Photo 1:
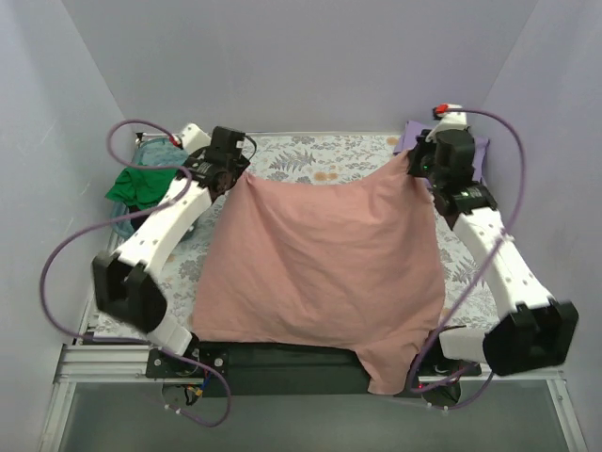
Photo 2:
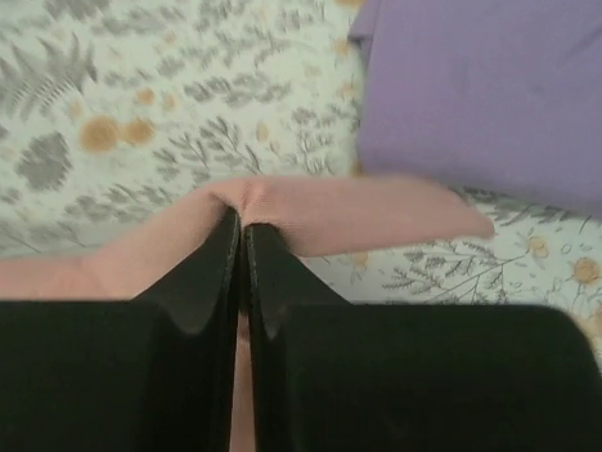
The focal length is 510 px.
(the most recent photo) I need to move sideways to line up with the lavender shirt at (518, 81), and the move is 220 mm right.
